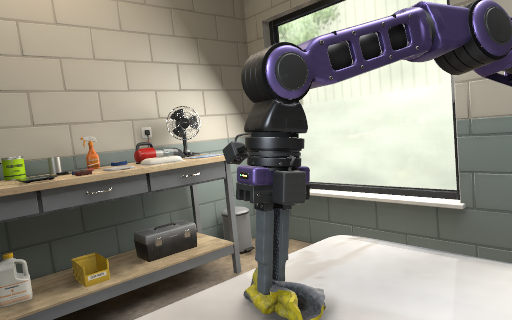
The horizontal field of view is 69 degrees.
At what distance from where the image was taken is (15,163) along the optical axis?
2.223 metres

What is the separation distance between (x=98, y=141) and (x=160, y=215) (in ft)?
2.502

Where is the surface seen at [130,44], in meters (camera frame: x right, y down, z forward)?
(-0.965, -0.889, 2.875)

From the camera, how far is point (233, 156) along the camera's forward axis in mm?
488

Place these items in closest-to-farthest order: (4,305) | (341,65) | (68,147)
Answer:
(341,65) < (4,305) < (68,147)

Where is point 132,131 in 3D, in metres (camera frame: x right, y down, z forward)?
(-0.953, -0.220, 2.885)

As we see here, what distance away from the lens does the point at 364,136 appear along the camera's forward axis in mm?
4805

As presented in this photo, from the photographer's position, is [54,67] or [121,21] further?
[121,21]

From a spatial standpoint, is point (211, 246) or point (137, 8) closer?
point (211, 246)

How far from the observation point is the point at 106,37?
2.756 m

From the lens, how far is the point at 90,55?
268.2 cm

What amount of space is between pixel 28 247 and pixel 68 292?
21.44 inches

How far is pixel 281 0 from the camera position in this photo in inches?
127.56

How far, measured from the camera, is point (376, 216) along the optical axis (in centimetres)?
280.6

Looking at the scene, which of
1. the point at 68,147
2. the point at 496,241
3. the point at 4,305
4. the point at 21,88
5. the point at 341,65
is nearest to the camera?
the point at 341,65

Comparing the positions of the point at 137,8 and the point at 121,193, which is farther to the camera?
the point at 137,8

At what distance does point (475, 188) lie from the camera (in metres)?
2.263

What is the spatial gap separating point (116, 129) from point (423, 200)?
7.373 feet

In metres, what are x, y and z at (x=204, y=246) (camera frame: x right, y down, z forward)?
(-0.378, 0.635, 2.743)

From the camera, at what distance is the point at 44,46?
2.489 meters

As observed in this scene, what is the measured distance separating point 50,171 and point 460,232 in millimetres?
2641

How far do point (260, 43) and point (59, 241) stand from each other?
7.718 ft

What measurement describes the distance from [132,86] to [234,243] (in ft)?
4.701
